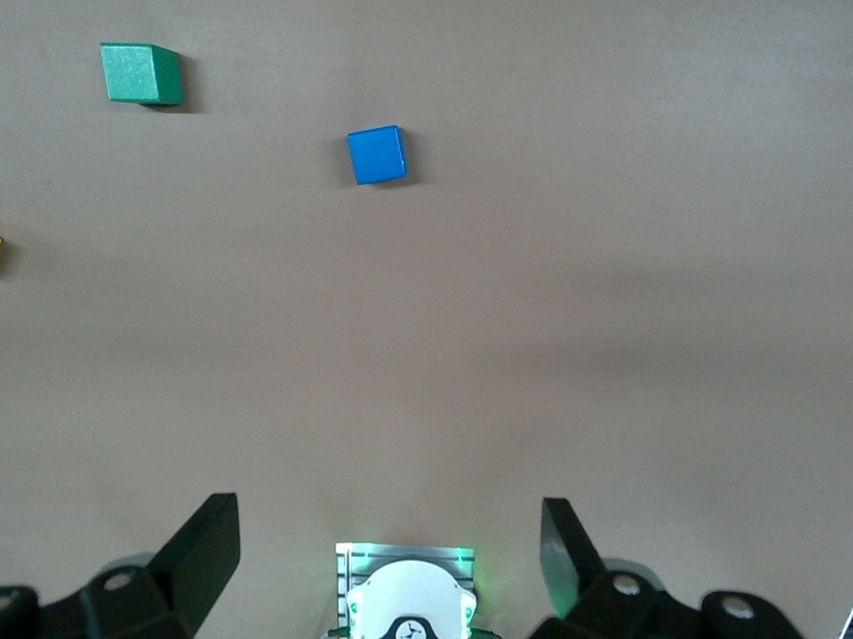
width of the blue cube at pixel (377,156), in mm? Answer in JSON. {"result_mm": 54}
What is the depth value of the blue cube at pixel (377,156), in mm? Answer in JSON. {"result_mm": 508}
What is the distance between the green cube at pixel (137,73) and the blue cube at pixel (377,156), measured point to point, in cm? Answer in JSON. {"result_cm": 23.4}
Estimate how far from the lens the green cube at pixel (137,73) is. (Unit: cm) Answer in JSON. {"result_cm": 47.7}
